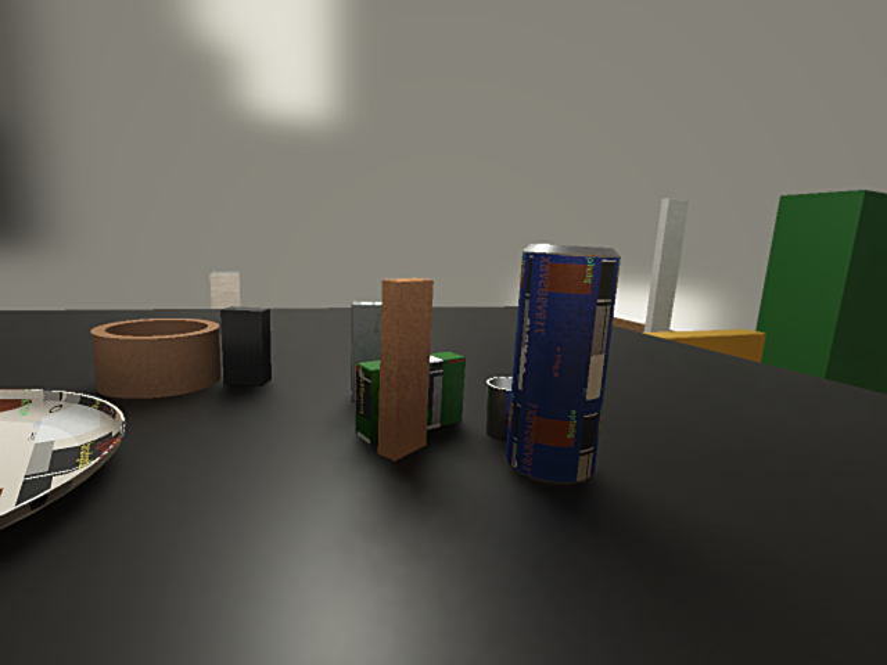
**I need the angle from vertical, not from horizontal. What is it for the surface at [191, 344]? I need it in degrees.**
about 0 deg

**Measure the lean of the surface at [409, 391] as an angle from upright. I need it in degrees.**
about 0 deg

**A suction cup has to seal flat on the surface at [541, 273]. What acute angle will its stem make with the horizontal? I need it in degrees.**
about 0 deg

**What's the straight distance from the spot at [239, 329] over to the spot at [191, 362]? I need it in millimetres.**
about 45 mm

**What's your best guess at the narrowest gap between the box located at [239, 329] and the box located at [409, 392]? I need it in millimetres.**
about 166 mm

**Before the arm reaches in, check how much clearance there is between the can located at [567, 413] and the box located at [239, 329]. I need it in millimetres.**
about 231 mm

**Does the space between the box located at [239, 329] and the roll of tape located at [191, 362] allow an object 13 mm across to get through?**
no

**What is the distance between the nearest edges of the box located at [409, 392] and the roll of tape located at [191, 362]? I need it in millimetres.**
about 195 mm

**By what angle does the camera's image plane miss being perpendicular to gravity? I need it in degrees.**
about 79 deg

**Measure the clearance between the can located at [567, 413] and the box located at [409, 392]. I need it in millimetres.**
about 53 mm

